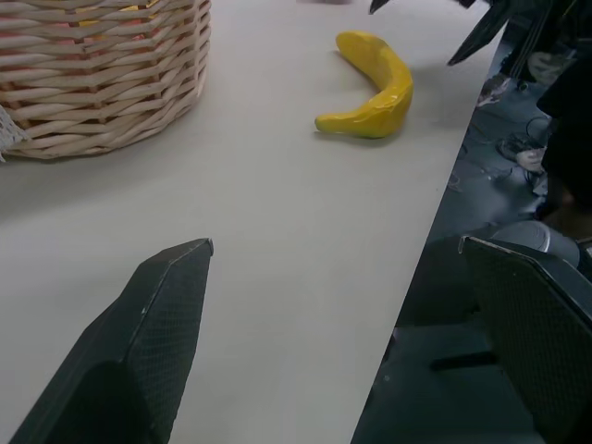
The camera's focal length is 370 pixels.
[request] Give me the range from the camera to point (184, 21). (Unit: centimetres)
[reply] Approx. 18.9 cm
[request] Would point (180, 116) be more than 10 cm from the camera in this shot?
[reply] Yes
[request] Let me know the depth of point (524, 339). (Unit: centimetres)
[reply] Approx. 7.2 cm
